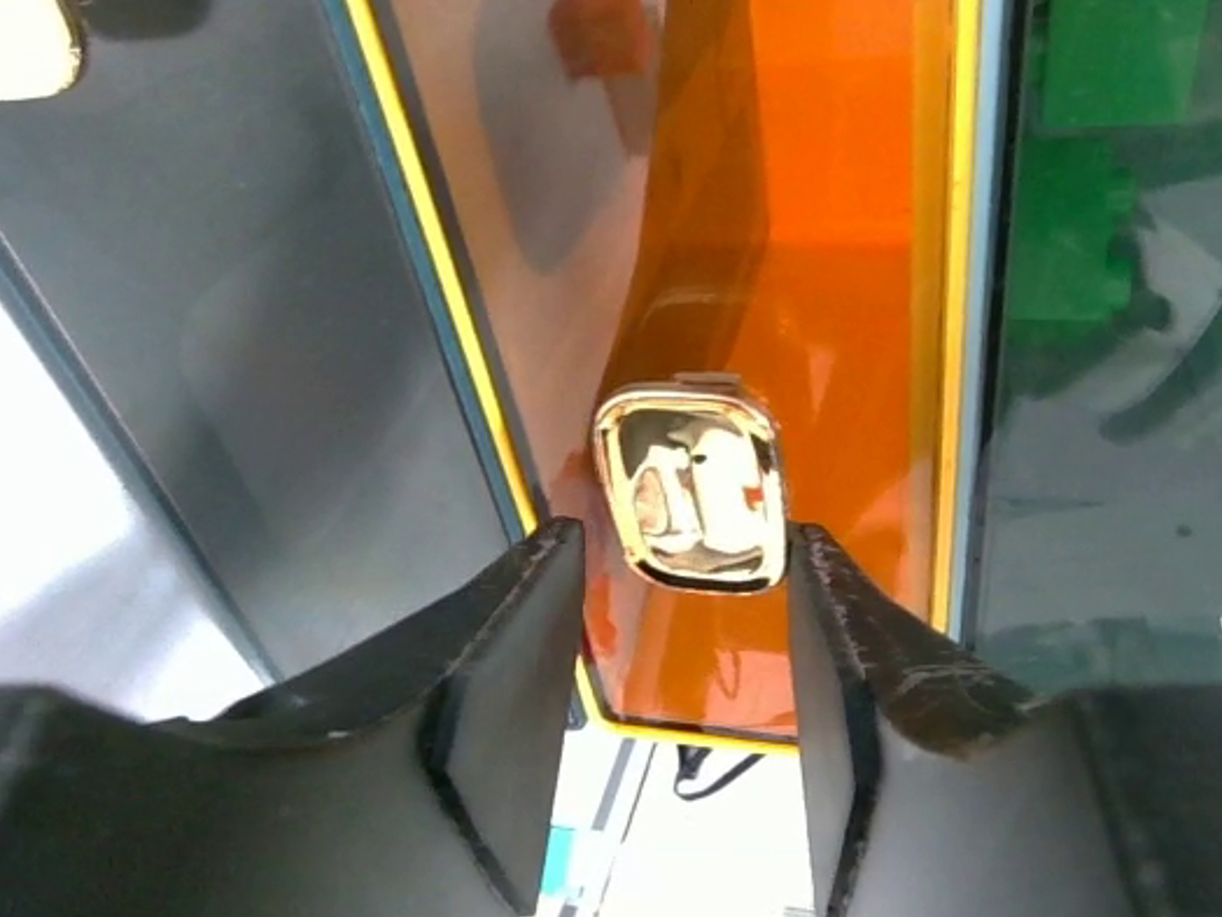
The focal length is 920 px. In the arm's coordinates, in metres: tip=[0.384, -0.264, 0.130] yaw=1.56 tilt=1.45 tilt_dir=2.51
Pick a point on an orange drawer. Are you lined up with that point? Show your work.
Orange drawer: at (803, 171)
Spot straight below the gripper: (681, 538)
Offset right in the image ≈ -0.036 m, ignoring height (the point only appears right of the landing spot because of the viewpoint)
Offset up in the image ≈ 0.047 m
Image right, in the arm's axes = (cos(yaw), sin(yaw)) = (cos(1.56), sin(1.56)) = (0.011, 1.000)
Image up, in the arm's axes = (-sin(yaw), cos(yaw)) = (-1.000, 0.011)
Move = offset right · image right + offset up · image up = -0.036 · (0.011, 1.000) + 0.047 · (-1.000, 0.011) = (-0.047, -0.035) m
New position = tip + move = (0.384, -0.264) + (-0.047, -0.035) = (0.337, -0.299) m
Distance to move = √((-0.047)² + (-0.035)²) = 0.059 m
Lined up (within 0.02 m)? 0.059 ≥ 0.02, so no
